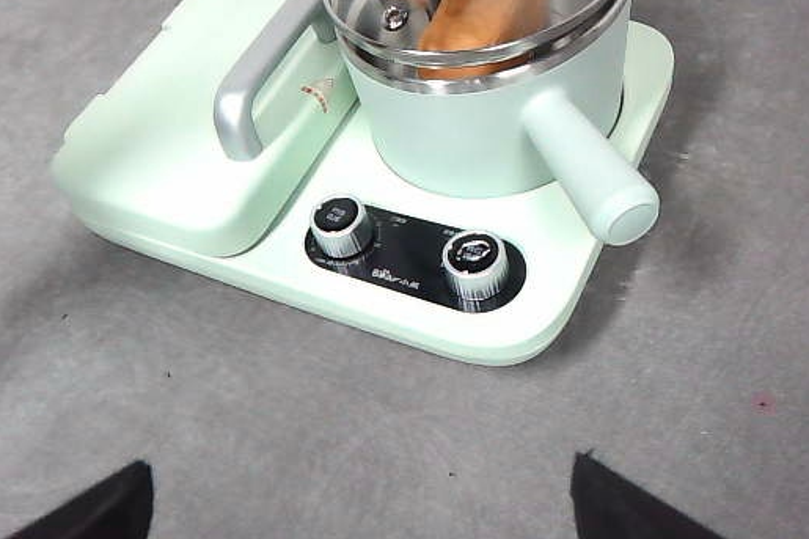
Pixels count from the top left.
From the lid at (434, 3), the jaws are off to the left as seen in the photo.
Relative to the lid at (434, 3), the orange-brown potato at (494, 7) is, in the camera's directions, 3 cm to the right, 1 cm down and 1 cm back.
